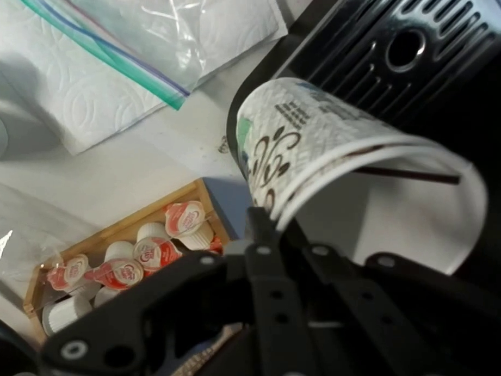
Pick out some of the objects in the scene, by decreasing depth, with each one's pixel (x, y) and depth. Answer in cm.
1. wooden tray: [94, 246]; 34.2 cm
2. white coffee pod: [118, 249]; 33.2 cm
3. white coffee pod: [87, 290]; 33.0 cm
4. white coffee pod: [149, 229]; 32.8 cm
5. white coffee pod: [55, 317]; 31.2 cm
6. white coffee pod: [202, 238]; 31.1 cm

